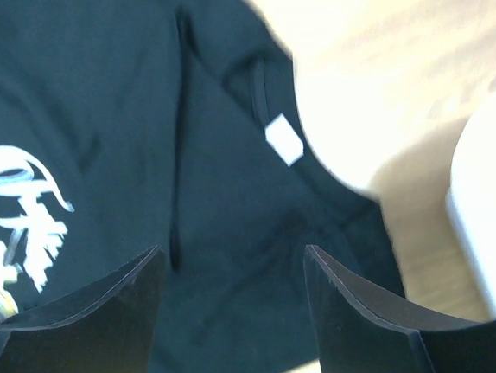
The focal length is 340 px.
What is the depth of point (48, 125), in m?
0.26
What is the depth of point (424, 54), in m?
0.23
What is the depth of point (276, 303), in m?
0.24
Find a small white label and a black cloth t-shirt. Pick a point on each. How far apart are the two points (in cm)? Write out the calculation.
Small white label: pixel (282, 138), depth ≈ 23.8 cm
Black cloth t-shirt: pixel (120, 116), depth ≈ 25.2 cm
Gap in the image plane ≈ 12.1 cm
Depth gap = 25.2 − 23.8 = 1.4 cm
Straight-line distance = √(gap in the image plane² + depth gap²) = √(12.1² + 1.4²) = 12.2 cm
